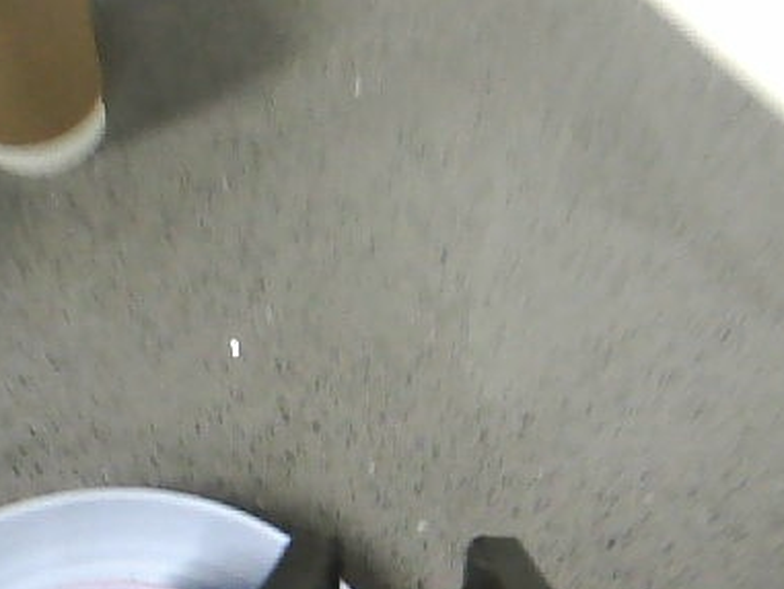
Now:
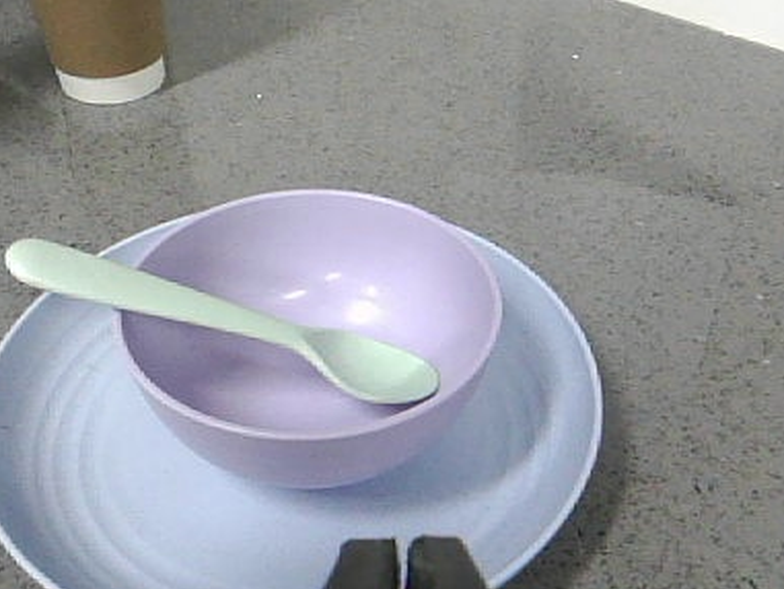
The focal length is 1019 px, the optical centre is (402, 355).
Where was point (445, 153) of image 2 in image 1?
[412, 344]
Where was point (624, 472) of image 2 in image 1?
out of view
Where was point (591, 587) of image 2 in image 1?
out of view
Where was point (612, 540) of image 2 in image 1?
out of view
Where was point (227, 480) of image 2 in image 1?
out of view
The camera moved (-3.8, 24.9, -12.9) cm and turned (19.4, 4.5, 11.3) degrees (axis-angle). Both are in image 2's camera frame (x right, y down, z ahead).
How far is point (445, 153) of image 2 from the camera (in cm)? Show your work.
Match in image 1: (412, 344)
Lens distortion: small
With the camera's turn undone = (412, 344) rotated by (-19.4, -4.5, -11.3) degrees = (363, 706)
Disparity in y = 706 - 153 = 553 px
Pixels from centre = 706 - 355 = 351 px
Depth = (focal length * move down - pixels from centre * move ahead) / disparity = (1019 * 24.9 - 351 * (-12.9)) / 553 = (25373.1 - (-4527.9)) / 553 = 29901 / 553 = 54.1 cm
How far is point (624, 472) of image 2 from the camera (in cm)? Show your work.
Match in image 1: out of view, so can't triangulate
Depth ~ 37.7 cm
